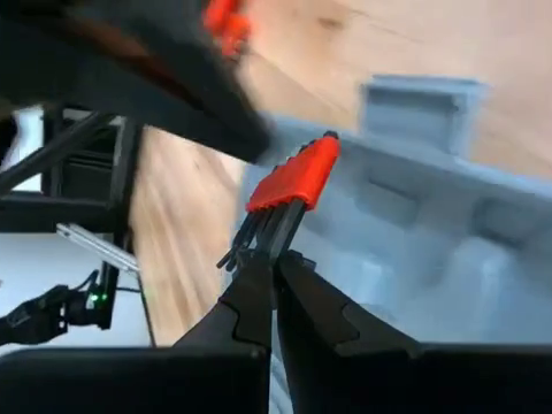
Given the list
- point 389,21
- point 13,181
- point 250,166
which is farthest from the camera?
point 13,181

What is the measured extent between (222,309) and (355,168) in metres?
0.108

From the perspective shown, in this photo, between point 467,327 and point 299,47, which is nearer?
point 467,327

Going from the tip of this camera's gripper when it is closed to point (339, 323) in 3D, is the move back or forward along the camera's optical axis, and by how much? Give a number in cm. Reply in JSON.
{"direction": "back", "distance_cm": 4.3}

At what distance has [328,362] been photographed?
61mm

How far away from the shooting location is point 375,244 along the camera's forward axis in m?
0.154

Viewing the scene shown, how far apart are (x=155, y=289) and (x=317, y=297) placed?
41.4 cm

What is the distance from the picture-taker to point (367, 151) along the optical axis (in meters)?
0.154

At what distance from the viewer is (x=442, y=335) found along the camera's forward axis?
12.7cm

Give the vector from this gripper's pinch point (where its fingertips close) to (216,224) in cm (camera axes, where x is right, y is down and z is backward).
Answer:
(-4.9, -0.5, -19.1)

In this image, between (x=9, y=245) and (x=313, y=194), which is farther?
(x=9, y=245)

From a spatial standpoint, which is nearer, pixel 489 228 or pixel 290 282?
pixel 290 282

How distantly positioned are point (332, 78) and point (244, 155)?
0.097 metres

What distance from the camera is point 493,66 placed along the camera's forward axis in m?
0.124

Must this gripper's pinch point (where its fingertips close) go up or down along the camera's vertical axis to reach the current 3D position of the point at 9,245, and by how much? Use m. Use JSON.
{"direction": "down", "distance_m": 0.209}

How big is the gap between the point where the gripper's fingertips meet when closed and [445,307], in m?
0.059

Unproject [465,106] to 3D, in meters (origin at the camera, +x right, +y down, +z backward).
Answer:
(0.059, -0.032, -0.123)

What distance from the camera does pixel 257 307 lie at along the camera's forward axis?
0.071 meters

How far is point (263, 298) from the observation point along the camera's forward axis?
7.5cm

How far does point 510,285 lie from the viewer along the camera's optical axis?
0.369 feet

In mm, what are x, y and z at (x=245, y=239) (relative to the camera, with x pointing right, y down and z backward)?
(-11, 11, -127)

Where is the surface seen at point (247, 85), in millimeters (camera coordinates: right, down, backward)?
(-21, -86, -264)

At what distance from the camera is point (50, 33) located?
0.280 ft

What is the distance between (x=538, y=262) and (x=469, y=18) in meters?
0.083

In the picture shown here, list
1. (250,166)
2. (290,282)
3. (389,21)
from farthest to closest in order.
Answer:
(250,166) → (389,21) → (290,282)

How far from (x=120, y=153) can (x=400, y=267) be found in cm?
50.2

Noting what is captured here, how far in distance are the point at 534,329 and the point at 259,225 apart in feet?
0.270
